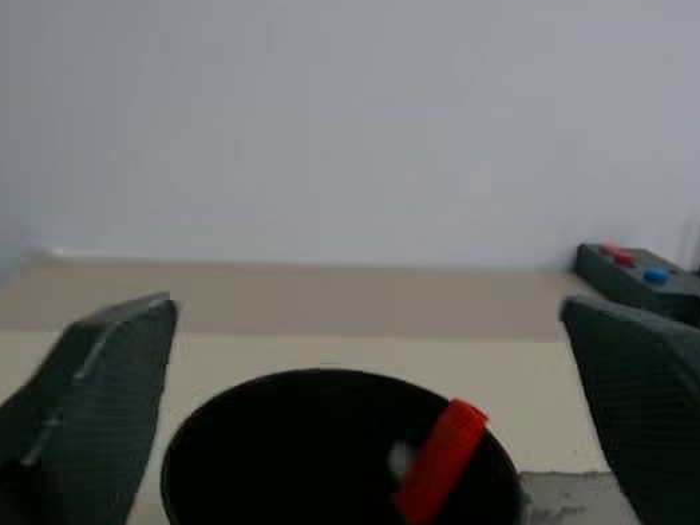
What's the camera's distance to pixel (534,520) (mm)? No need to be exact. Format: JSON
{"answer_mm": 239}

Please tell me whether pixel (597,423) or pixel (105,358) is farther from the camera. Format: JSON
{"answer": "pixel (597,423)"}

Can you estimate how far pixel (42,378) is from pixel (621,324) (mm)? No need to be exact. Format: JSON
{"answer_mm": 83}

If I'm looking through this camera, how far away is pixel (656,249) (mm)? No need to be exact. Format: JSON
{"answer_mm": 714}

Distance from pixel (170,512) to pixel (105,358) (mm)? No need to be exact. Format: JSON
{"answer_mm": 61}

Between pixel (621,324) and pixel (170,512), which is further from where the shot was taken? Format: JSON
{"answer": "pixel (170,512)"}

